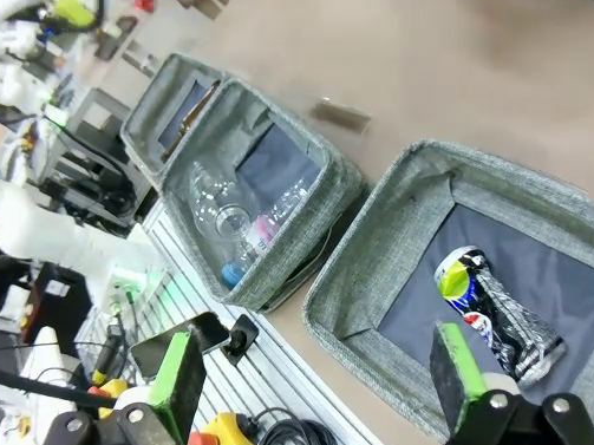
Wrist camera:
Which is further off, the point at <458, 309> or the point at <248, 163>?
The point at <248, 163>
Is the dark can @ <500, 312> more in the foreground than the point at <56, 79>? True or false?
True
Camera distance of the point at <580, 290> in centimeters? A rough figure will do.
About 32 centimetres
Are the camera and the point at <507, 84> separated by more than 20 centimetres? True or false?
True
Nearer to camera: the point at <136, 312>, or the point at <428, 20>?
The point at <428, 20>
